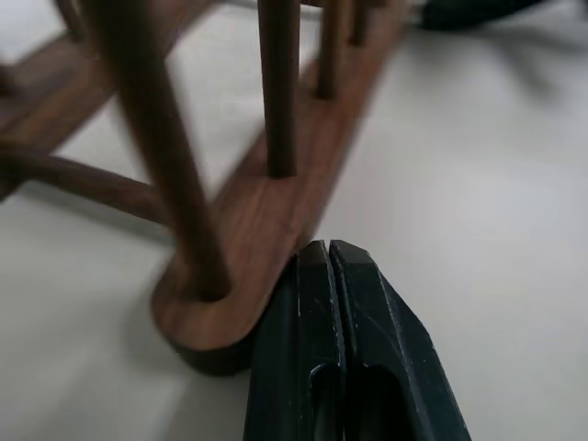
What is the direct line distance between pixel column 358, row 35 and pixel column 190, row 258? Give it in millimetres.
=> 120 mm
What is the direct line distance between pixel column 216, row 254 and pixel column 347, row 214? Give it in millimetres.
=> 54 mm
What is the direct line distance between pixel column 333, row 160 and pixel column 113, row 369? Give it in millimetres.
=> 81 mm
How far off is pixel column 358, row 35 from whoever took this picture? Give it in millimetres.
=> 146 mm
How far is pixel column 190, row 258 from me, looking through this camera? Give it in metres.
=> 0.072 m
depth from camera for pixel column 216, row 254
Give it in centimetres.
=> 7.3 cm
